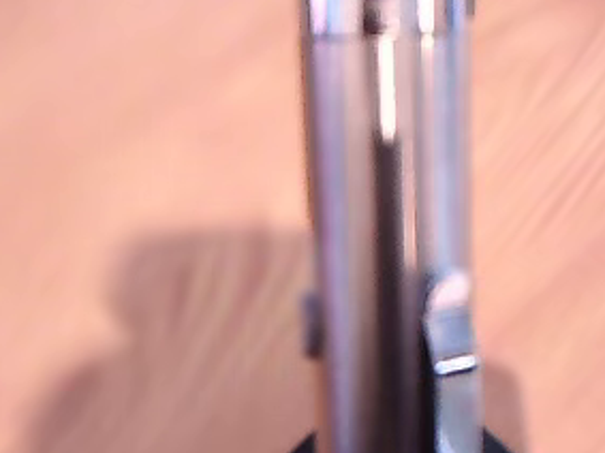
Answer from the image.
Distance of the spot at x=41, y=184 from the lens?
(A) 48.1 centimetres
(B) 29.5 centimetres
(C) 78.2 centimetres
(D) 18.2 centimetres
B

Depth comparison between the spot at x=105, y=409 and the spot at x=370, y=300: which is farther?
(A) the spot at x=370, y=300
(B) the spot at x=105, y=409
B

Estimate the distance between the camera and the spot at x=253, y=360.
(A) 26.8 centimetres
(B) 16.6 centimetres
A

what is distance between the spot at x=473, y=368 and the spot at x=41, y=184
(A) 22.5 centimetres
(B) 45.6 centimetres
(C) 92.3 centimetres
A

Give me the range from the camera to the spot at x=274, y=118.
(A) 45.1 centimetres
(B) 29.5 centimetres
B

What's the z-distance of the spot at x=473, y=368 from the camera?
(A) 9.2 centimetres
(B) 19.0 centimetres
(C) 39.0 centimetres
A

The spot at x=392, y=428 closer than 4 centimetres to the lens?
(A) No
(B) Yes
A

